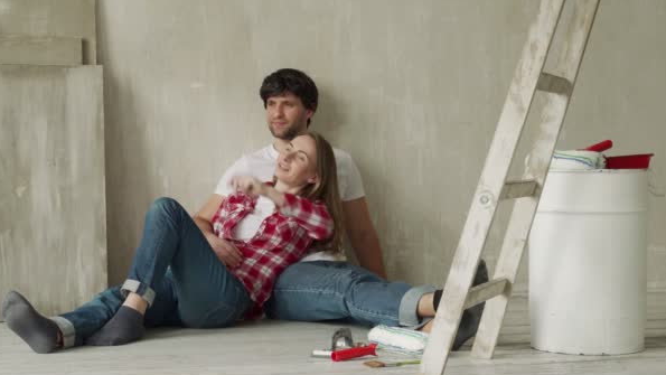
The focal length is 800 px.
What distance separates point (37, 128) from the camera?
3.25 meters

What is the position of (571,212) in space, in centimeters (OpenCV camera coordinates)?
(72, 7, 240)

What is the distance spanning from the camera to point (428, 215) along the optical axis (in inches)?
146

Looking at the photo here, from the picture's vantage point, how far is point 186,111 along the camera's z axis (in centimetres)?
352

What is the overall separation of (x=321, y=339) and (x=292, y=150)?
0.76 metres

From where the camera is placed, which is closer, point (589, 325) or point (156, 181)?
point (589, 325)

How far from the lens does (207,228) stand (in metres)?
3.30

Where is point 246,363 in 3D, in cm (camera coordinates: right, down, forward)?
(-25, 52, 235)

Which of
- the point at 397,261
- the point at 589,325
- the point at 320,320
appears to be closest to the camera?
the point at 589,325

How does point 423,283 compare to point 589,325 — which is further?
point 423,283

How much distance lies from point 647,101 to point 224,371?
2.59 meters

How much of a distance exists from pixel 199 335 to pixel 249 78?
1256 millimetres

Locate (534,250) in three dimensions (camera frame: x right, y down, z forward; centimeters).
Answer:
(63, 20, 249)

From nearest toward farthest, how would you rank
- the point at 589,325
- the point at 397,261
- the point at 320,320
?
the point at 589,325, the point at 320,320, the point at 397,261

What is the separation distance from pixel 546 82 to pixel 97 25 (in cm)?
207

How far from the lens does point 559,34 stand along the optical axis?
374cm

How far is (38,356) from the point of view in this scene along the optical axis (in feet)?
8.07

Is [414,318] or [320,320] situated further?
[320,320]

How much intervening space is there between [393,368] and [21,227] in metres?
1.76

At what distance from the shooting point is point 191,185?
11.6ft

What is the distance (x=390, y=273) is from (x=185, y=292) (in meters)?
1.18

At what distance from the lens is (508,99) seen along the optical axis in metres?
2.05

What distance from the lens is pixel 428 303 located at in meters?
2.59
